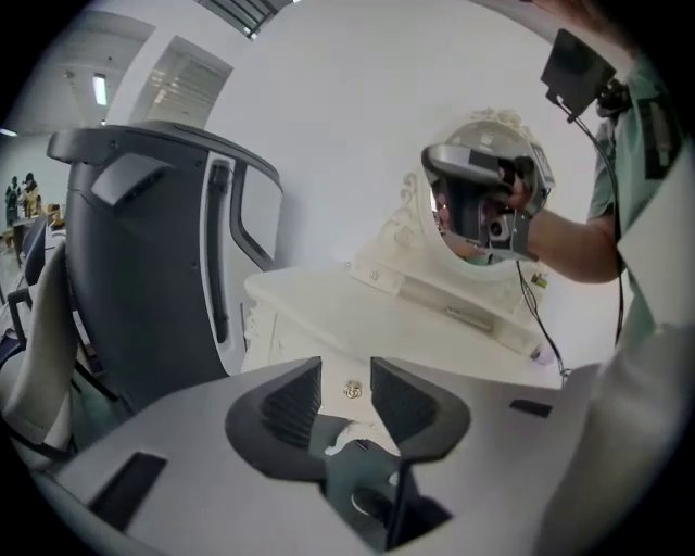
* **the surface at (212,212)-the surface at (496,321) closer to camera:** the surface at (212,212)
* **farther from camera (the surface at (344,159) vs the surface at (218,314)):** the surface at (344,159)
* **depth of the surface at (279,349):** 33.2 cm
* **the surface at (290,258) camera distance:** 78.2 cm
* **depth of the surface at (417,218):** 53.9 cm
